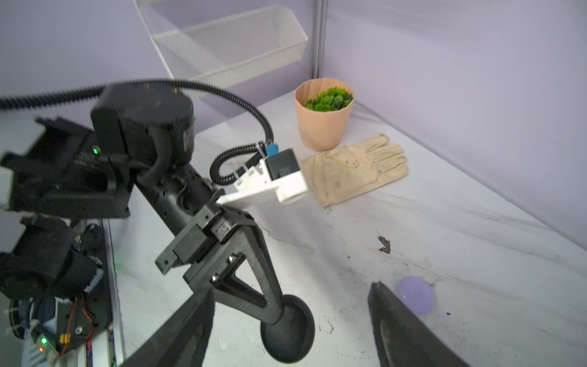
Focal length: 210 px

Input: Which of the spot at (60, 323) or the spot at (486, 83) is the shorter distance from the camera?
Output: The spot at (60, 323)
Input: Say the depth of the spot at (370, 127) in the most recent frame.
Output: Approx. 58.0 cm
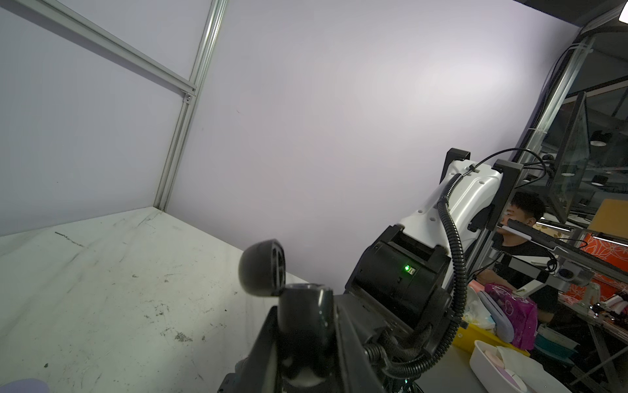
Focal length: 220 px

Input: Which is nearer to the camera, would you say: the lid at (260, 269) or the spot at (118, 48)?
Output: The lid at (260, 269)
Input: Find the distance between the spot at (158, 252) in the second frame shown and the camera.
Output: Approx. 53.7 cm
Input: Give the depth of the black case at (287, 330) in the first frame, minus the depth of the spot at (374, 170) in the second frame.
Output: -53.0 cm
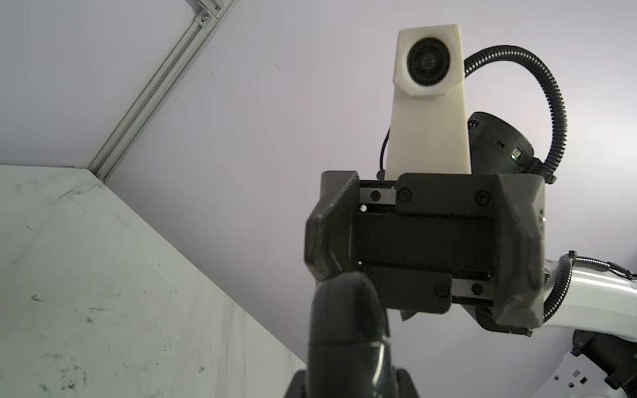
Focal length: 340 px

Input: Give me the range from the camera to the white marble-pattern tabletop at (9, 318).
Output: Approx. 36.9 cm
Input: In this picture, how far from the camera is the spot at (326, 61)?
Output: Approx. 69.3 cm
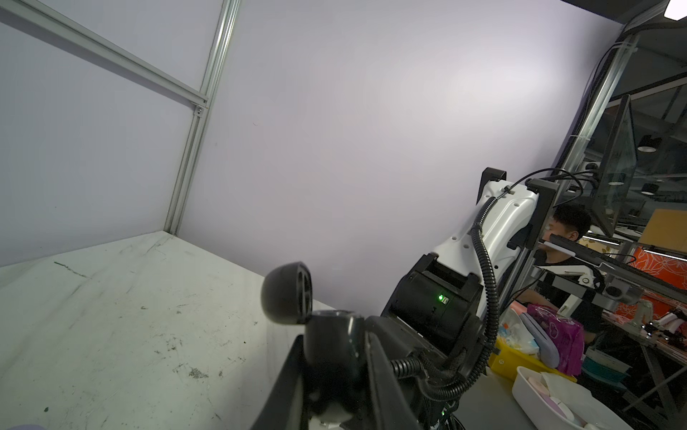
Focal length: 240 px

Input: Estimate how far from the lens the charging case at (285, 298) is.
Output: Approx. 8.5 cm
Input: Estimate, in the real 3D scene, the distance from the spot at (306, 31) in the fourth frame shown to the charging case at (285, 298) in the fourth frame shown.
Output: Approx. 79.4 cm
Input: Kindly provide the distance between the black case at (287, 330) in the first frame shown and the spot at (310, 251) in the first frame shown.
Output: Approx. 21.2 cm
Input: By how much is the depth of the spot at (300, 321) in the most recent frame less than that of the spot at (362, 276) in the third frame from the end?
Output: 15.6 cm
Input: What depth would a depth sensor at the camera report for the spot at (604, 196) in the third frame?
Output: Approx. 62.9 cm
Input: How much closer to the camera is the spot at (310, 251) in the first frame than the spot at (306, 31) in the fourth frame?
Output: 30.8 cm
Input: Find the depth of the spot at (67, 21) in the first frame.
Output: Approx. 37.6 cm
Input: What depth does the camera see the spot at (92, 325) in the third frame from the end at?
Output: Approx. 32.6 cm
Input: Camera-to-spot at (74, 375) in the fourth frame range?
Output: Approx. 30.3 cm
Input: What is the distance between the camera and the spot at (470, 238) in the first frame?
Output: Approx. 38.2 cm
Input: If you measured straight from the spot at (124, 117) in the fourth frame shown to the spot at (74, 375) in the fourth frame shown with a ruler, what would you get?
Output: Approx. 47.6 cm
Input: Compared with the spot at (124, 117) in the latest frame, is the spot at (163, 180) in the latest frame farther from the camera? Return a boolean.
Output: True
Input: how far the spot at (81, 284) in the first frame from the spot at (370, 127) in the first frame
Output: Approx. 68.4 cm
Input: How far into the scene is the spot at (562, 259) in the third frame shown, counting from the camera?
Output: Approx. 29.0 cm
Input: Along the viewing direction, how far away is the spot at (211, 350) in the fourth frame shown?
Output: Approx. 41.4 cm
